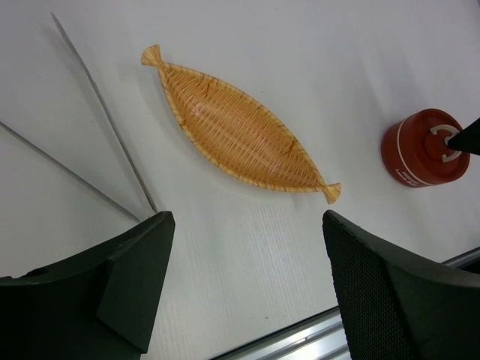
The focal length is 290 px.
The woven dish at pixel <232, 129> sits 10.3 inches from the gripper's fingertips.
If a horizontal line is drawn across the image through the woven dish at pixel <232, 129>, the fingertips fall below it.
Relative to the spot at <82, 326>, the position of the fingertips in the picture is higher.
